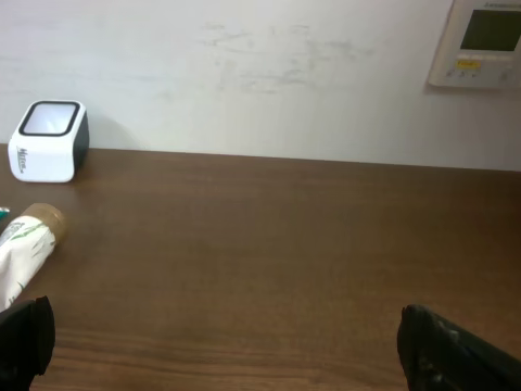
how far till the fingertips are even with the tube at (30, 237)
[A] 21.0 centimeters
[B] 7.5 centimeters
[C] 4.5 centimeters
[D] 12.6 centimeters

A

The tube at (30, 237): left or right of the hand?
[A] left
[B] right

A

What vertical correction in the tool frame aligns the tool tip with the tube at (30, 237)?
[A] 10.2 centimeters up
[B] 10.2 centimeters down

B

